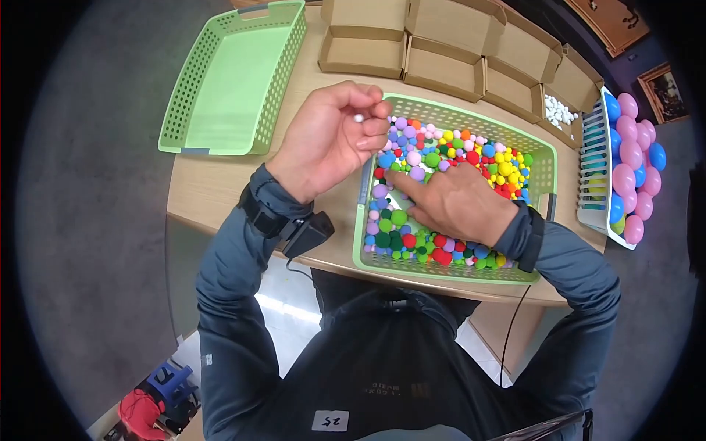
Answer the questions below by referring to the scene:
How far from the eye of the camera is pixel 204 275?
243mm

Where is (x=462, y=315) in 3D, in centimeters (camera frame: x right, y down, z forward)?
(29.3, 27.2, 56.1)

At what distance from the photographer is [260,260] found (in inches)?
9.67

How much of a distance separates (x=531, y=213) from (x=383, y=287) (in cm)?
36.7

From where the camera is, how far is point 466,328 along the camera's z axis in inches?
43.39

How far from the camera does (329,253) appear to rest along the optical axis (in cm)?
40.2

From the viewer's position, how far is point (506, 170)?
329 mm

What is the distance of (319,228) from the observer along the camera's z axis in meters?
0.23

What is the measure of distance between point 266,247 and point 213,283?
3.95 inches

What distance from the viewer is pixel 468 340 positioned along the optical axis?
3.514 feet

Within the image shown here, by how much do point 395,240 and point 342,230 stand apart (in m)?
0.09

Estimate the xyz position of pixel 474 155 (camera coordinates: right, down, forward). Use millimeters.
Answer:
(203, -116, 352)

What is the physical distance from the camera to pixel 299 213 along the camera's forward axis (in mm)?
218

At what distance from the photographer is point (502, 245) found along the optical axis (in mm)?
222

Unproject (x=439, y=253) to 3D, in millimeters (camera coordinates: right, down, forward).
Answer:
(127, 52, 345)
